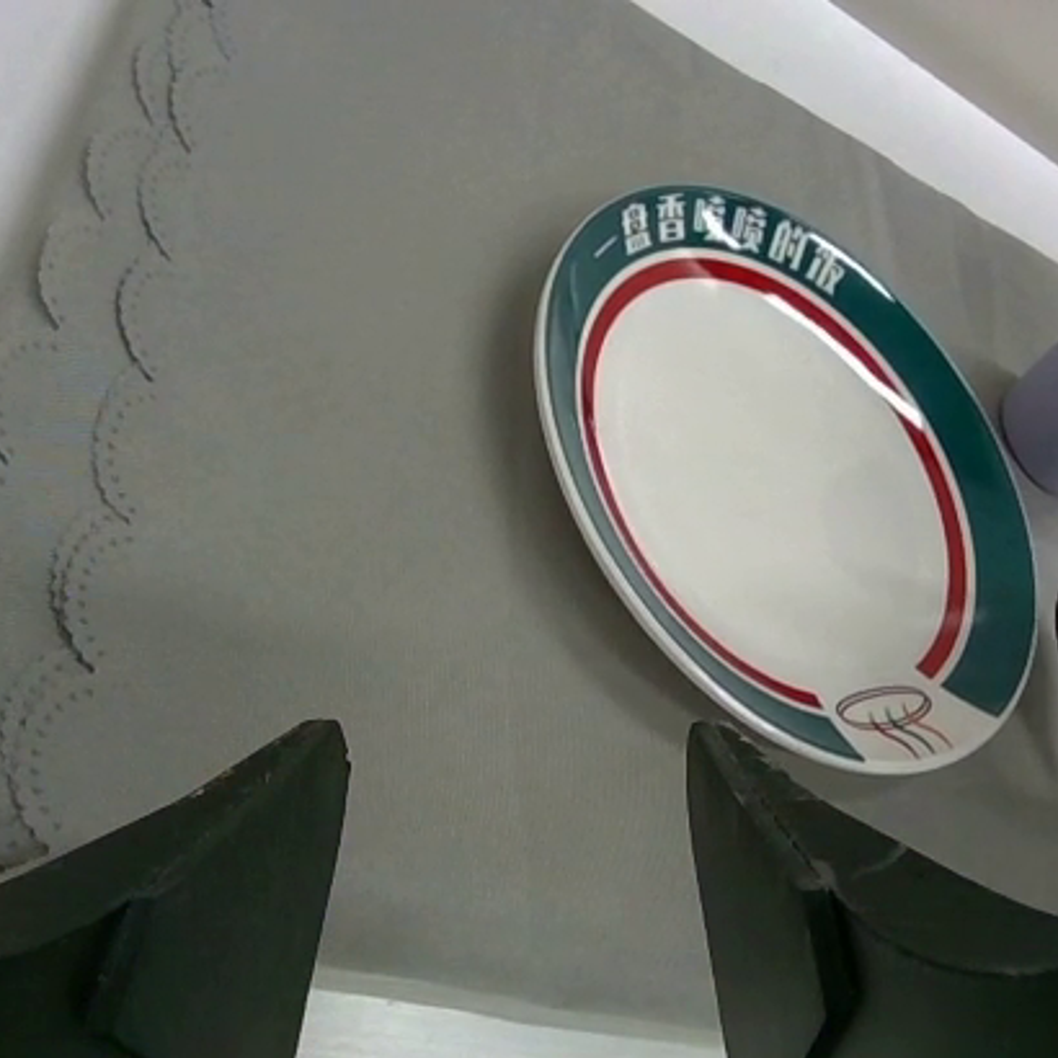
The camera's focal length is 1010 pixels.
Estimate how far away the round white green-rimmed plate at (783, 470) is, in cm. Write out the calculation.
True size: about 19.5 cm
Edges: (591, 219), (983, 742)
Apparent size = sqrt((983 - 591)^2 + (742 - 219)^2) = 654 px
Depth = focal length * true size / apparent size = 1010 * 19.5 / 654 = 30.1 cm
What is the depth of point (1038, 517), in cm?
40.9
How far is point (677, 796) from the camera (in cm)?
26.3
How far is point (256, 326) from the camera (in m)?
0.242
